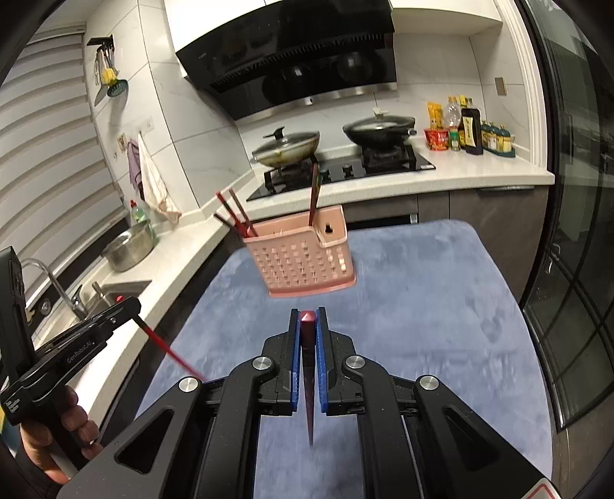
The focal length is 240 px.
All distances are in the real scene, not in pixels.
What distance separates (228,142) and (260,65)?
0.47 metres

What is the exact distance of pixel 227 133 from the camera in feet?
3.61

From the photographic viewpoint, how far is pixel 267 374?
2.95 inches

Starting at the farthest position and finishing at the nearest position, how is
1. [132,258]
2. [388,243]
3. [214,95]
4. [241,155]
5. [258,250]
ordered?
[241,155], [214,95], [132,258], [388,243], [258,250]

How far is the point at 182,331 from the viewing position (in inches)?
18.81

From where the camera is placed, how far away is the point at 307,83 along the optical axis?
921 mm

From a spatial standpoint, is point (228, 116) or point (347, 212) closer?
point (347, 212)

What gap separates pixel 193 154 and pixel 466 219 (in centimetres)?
110.9

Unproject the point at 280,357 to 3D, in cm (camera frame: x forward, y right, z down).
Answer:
(8.8, -1.1, 3.9)

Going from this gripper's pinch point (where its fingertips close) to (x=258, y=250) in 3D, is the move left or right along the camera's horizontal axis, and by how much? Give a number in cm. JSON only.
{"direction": "left", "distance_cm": 9.4}

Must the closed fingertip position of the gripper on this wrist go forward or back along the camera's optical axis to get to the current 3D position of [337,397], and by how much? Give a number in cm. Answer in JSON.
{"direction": "back", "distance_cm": 6.2}

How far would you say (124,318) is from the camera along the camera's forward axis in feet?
0.51

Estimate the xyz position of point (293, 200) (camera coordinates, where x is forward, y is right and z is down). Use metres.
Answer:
(0.800, -0.051, -0.196)

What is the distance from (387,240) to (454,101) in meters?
0.97

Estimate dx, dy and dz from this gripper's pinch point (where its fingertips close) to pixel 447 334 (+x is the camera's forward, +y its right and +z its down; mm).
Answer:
(180, 213, 82)

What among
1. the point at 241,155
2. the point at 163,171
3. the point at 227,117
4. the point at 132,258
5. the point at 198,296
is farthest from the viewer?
the point at 241,155

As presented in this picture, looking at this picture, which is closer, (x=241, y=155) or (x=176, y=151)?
(x=176, y=151)

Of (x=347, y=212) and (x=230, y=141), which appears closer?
(x=347, y=212)

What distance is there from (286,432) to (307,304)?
0.811 ft

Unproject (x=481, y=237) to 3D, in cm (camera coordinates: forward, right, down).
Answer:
(74.8, 67.1, -7.9)

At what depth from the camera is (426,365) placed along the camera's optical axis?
28.4 centimetres

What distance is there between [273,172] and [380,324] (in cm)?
92.9

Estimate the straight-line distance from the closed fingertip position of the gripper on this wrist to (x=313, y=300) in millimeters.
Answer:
334

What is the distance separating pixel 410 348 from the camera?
31.5 cm

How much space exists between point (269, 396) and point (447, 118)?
4.548 ft

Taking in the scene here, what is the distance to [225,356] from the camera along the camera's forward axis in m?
0.40

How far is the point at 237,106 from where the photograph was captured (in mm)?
1027
